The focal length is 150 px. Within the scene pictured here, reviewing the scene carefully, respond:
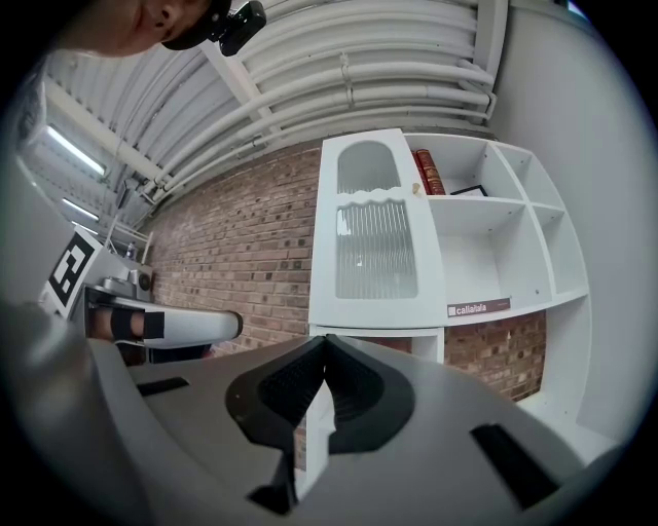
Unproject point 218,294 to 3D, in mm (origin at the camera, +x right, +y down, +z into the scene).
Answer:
(-708, 215, 854)

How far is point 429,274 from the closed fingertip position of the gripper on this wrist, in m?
0.294

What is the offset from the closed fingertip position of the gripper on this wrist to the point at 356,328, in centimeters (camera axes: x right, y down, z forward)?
(6.5, 9.6, 21.8)

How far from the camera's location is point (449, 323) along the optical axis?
0.882 feet

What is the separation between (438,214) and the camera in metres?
0.420

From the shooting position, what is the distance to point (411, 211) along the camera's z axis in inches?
13.73

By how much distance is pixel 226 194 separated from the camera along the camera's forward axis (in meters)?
1.155

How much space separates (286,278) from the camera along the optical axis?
2.490 ft

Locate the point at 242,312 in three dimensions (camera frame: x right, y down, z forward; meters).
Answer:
(-0.486, 0.290, 0.770)

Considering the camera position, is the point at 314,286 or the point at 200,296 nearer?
the point at 314,286

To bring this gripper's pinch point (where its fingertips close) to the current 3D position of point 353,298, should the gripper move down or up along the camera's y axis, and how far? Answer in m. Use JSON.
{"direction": "down", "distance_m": 0.032}

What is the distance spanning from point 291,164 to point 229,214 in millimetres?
600

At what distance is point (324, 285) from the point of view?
359mm

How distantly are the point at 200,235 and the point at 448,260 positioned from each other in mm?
1675

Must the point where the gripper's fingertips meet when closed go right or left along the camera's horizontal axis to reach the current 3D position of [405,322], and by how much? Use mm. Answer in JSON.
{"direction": "right", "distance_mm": 163}

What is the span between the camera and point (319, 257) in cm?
38.2

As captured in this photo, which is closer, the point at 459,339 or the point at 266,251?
the point at 459,339

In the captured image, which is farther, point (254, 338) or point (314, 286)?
point (254, 338)

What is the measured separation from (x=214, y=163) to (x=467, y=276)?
2.044m

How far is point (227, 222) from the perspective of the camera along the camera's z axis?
3.368ft

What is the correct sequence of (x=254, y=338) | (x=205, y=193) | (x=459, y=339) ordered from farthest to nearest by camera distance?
(x=205, y=193)
(x=254, y=338)
(x=459, y=339)

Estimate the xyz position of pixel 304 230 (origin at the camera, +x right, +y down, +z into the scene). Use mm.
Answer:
(-134, -160, 816)

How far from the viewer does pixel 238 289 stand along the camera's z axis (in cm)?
82.3

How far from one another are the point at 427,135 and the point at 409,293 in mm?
600

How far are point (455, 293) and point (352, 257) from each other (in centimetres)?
45.1

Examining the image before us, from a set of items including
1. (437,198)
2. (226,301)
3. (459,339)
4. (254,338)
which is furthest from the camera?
(226,301)

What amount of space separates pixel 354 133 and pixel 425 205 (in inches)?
42.06
